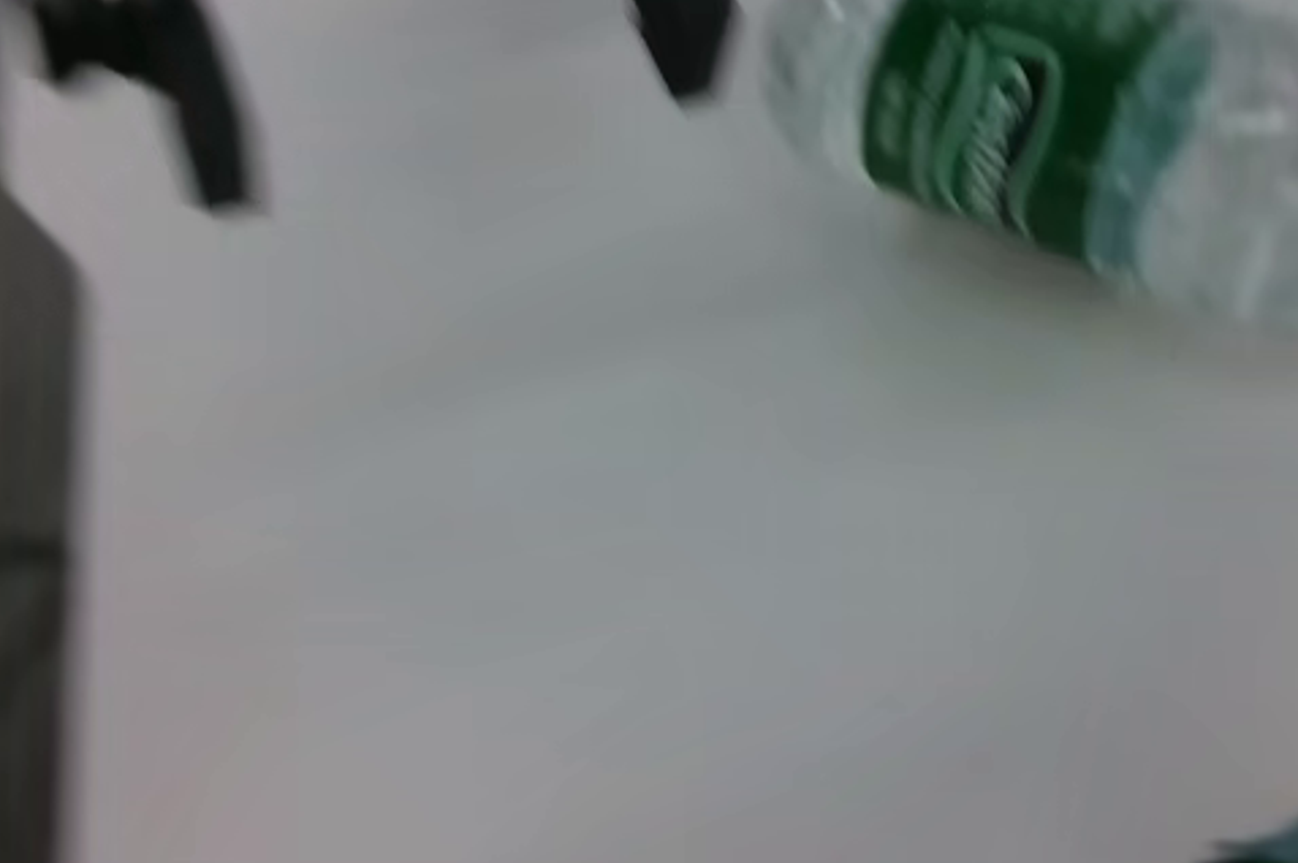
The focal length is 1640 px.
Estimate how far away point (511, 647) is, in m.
0.328
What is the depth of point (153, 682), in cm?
33.8
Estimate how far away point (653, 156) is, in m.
0.407
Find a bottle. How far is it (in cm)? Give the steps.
Location: (1250, 172)
Edge pixels: (1163, 303), (1274, 17)
Apparent size = √((1274 − 1163)² + (303 − 17)²) = 307 px
Physical size ≈ 5.9 cm
Distance from the camera = focal length × physical size / apparent size = 1640 × 5.9 / 307 = 31.5 cm
